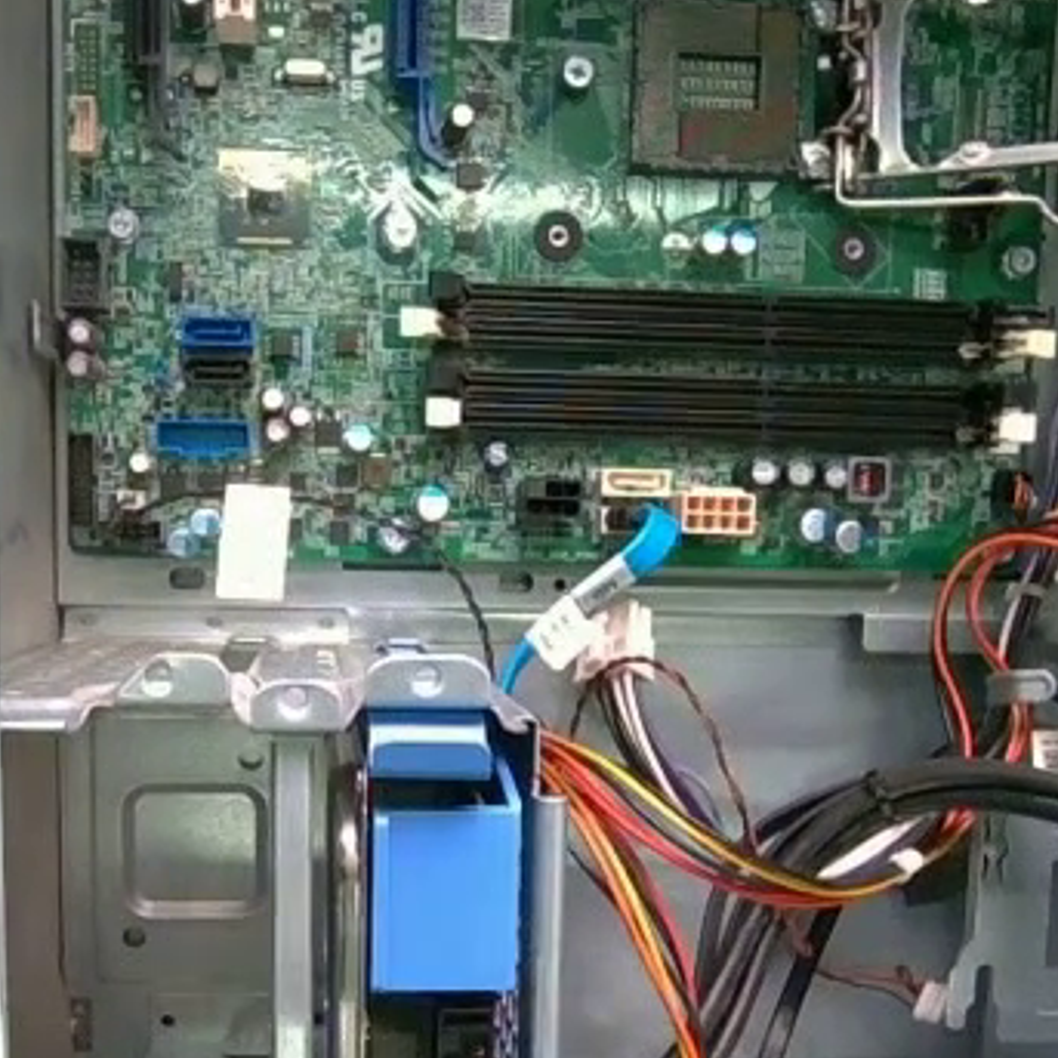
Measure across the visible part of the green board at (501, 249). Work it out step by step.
Real size ~ 23.3 cm
Edge pixels: (97, 249), (1034, 249)
Apparent size = 1034 - 97 = 937 px
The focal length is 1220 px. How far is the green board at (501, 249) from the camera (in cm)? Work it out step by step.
Distance = focal length * real size / apparent size = 1220 * 23.3 / 937 = 30.3 cm
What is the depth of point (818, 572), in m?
0.318
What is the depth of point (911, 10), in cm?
29.7
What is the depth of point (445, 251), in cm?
29.6
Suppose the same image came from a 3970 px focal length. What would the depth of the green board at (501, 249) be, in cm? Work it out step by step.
Distance = focal length * real size / apparent size = 3970 * 23.3 / 937 = 98.7 cm
